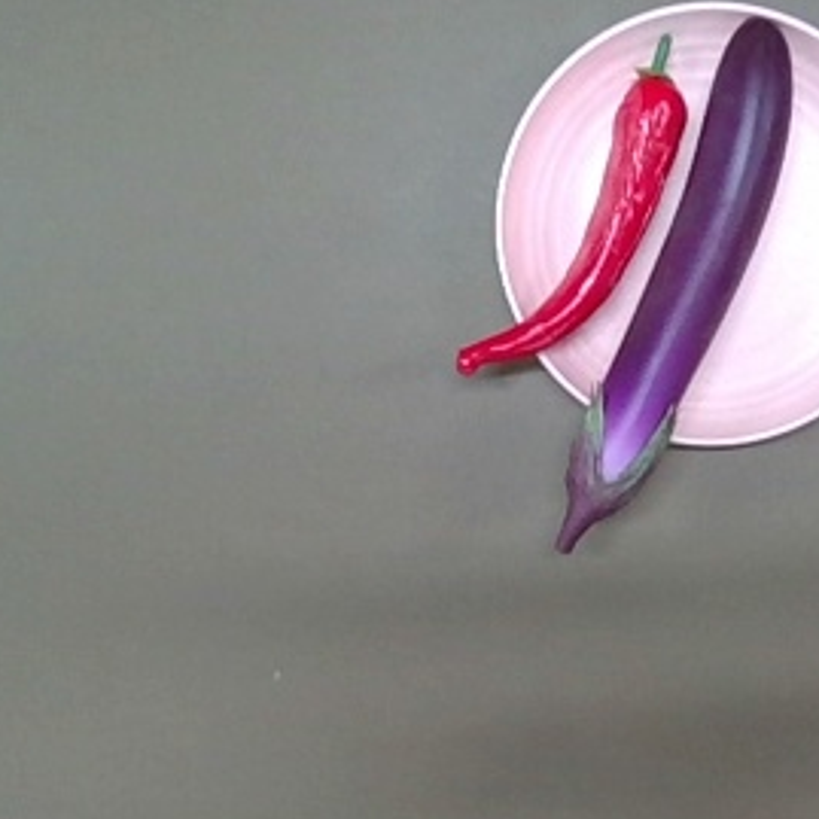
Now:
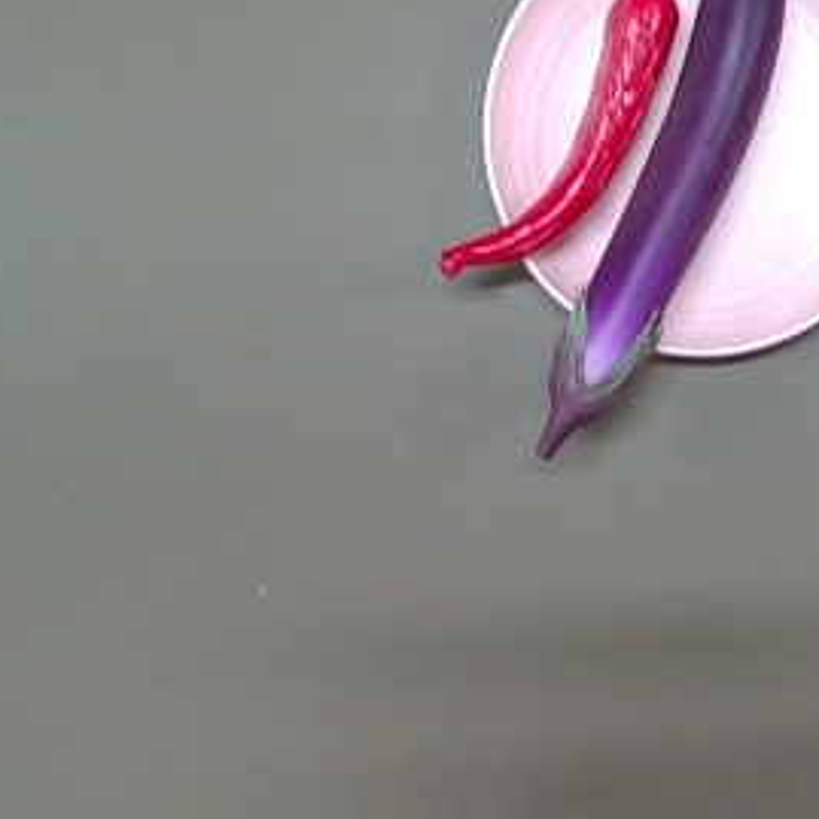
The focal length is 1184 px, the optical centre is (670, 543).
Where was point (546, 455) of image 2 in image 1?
[565, 549]
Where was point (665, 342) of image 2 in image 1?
[678, 433]
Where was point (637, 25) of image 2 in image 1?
[647, 125]
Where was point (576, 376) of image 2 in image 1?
[595, 473]
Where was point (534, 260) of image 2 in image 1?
[547, 354]
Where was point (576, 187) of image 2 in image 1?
[589, 284]
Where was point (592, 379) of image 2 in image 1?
[610, 476]
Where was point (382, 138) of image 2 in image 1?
[391, 232]
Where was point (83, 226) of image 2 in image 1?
[92, 322]
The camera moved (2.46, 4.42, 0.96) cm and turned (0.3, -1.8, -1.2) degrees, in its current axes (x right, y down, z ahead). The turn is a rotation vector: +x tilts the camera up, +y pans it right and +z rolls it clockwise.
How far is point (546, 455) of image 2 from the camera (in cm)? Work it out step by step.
In image 1: (565, 549)
Lens distortion: small
Without the rotation = (565, 549) rotated by (-0.3, 1.8, 1.2) degrees = (602, 553)
Disparity in y = 553 - 455 = 98 px
Pixels from centre = 553 - 543 = 10 px
Depth = (focal length * move down - pixels from centre * move ahead) / disparity = (1184 * 4.42 - 10 * 0.96) / 98 = (5233.28 - 9.6) / 98 = 5223.68 / 98 = 53.3 cm
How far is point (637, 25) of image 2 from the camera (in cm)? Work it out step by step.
In image 1: (647, 125)
Lens distortion: small
Without the rotation = (647, 125) rotated by (-0.3, 1.8, 1.2) degrees = (693, 132)
Disparity in y = 132 - 25 = 107 px
Pixels from centre = 132 - 543 = -411 px
Depth = (focal length * move down - pixels from centre * move ahead) / disparity = (1184 * 4.42 - (-411) * 0.96) / 107 = (5233.28 - (-394.56)) / 107 = 5627.84 / 107 = 52.6 cm
